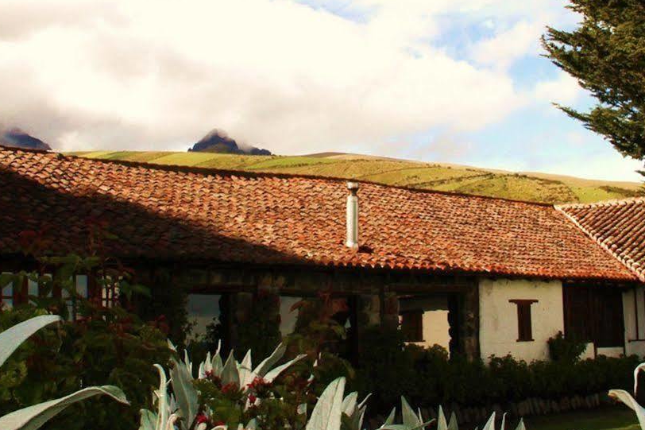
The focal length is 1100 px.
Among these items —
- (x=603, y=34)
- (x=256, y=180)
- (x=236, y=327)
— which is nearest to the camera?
(x=236, y=327)

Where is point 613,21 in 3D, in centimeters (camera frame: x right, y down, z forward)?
(826, -550, 3086)

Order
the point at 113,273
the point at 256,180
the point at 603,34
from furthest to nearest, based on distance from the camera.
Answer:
the point at 603,34 > the point at 256,180 > the point at 113,273

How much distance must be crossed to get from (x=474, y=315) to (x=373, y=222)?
2878 millimetres

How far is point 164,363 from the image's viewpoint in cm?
430

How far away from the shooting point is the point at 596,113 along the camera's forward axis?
30713mm

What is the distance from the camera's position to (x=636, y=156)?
102ft

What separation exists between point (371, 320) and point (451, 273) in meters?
1.83

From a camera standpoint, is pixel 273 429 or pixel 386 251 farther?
pixel 386 251

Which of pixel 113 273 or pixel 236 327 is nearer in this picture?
pixel 113 273

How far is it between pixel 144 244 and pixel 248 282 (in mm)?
2113

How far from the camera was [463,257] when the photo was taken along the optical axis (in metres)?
21.5

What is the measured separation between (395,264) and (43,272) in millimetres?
14925

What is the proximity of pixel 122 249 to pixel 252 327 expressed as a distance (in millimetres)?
2915

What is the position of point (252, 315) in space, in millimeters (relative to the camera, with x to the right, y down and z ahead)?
(-1170, 1659, 18491)

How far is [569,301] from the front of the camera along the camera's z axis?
23608 millimetres

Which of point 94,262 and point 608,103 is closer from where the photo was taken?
point 94,262

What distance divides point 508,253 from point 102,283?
18.8 metres

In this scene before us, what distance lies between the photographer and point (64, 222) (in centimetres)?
1709

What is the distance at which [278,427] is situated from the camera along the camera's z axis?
3.87 metres

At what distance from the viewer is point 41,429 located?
11.8 feet

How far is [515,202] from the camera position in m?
27.7

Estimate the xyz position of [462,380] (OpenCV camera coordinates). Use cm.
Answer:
(244, 285, 1950)
